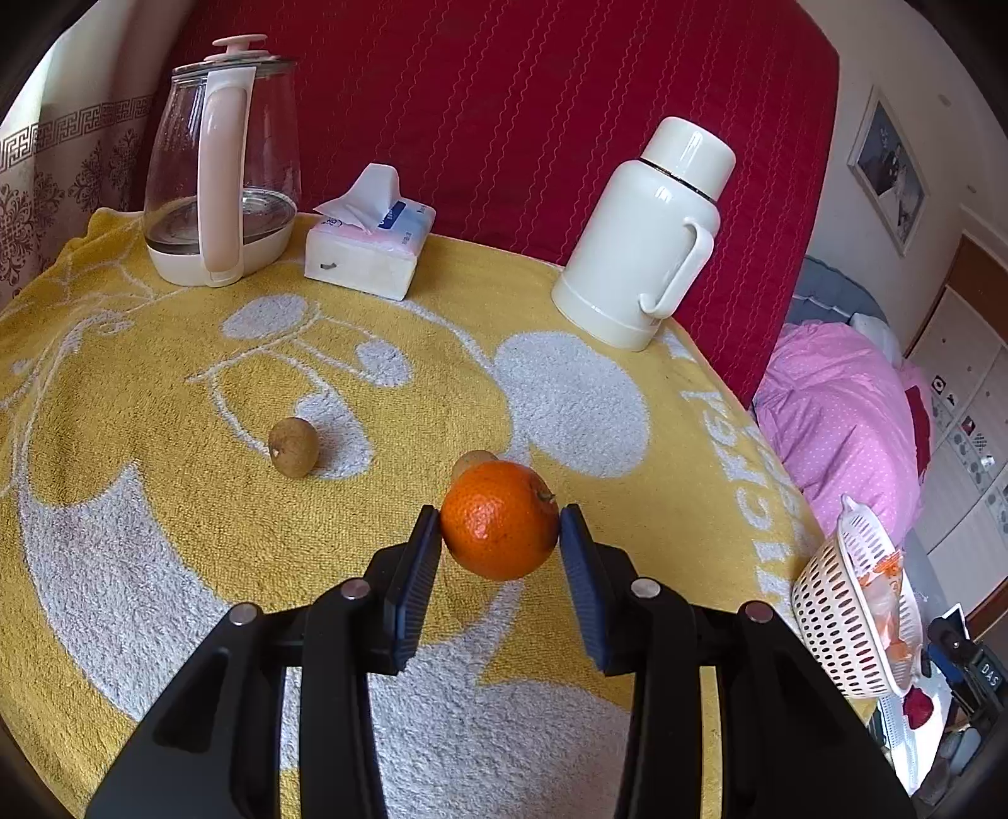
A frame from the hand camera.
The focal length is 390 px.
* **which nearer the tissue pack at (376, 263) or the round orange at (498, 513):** the round orange
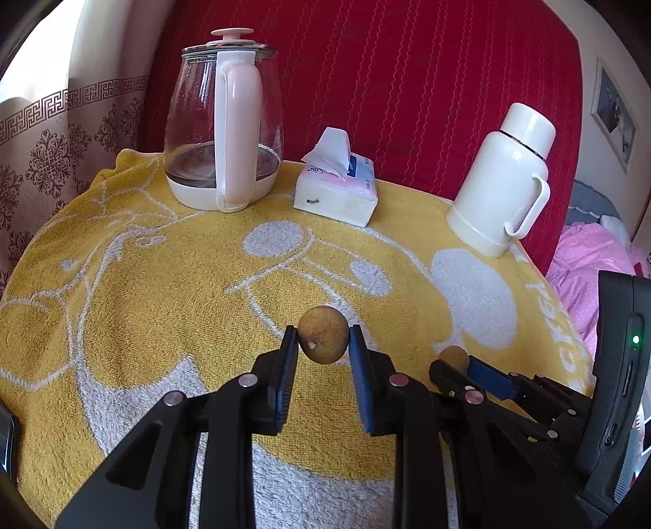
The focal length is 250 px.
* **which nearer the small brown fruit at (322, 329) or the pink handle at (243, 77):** the small brown fruit
